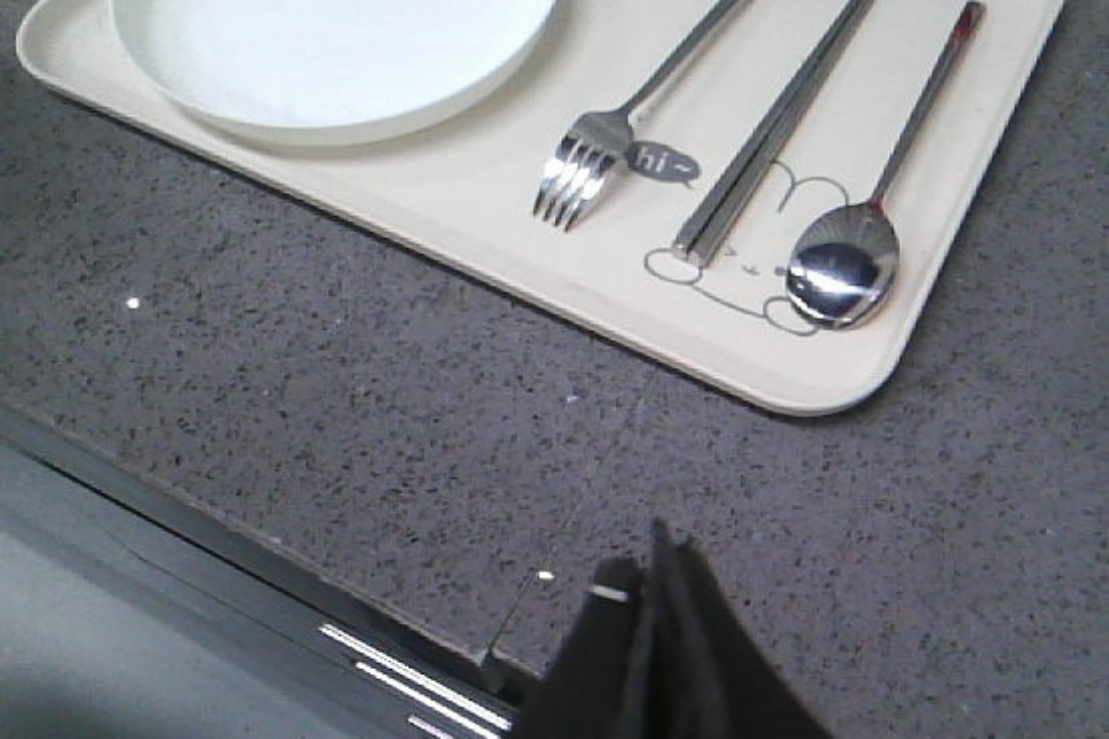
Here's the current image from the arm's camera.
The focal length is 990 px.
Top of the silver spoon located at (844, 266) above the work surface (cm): 1.5
